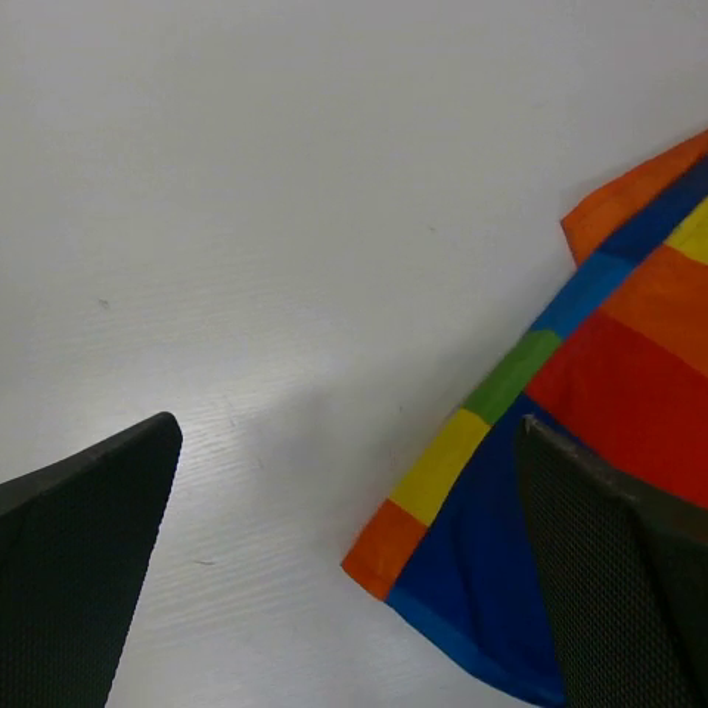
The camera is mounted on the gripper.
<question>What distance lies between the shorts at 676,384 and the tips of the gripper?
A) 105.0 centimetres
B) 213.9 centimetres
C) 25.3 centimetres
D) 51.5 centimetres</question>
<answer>C) 25.3 centimetres</answer>
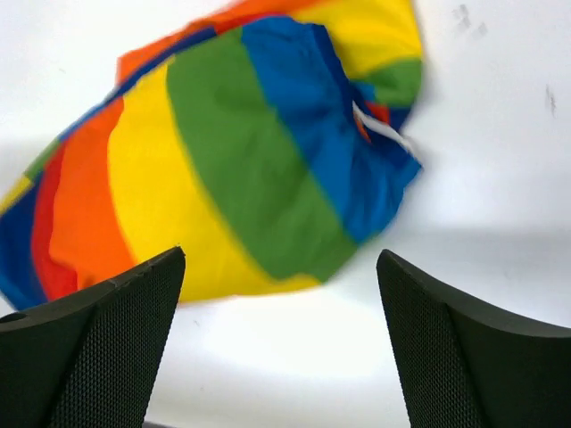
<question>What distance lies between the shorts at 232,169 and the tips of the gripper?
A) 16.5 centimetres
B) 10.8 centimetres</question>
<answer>B) 10.8 centimetres</answer>
